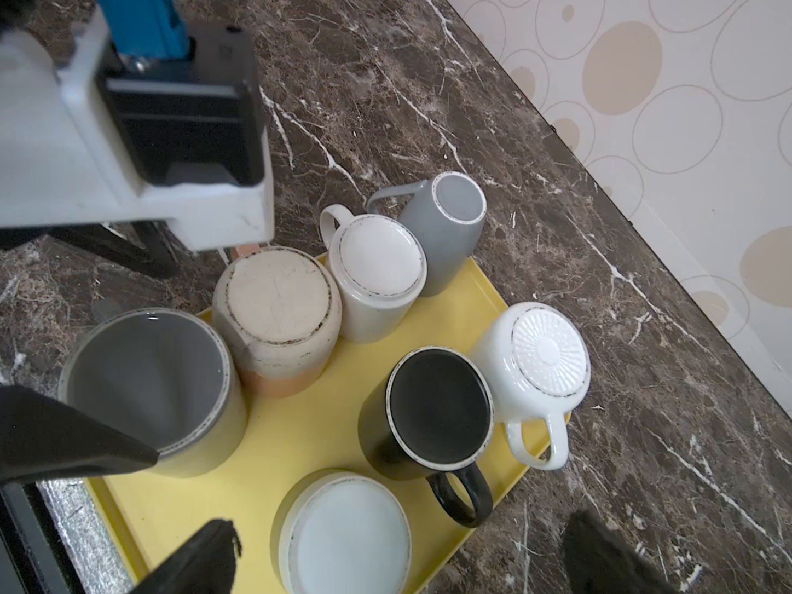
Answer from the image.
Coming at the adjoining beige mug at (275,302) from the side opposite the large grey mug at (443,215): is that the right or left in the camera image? left
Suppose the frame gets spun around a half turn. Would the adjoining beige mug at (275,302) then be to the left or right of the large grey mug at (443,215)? right
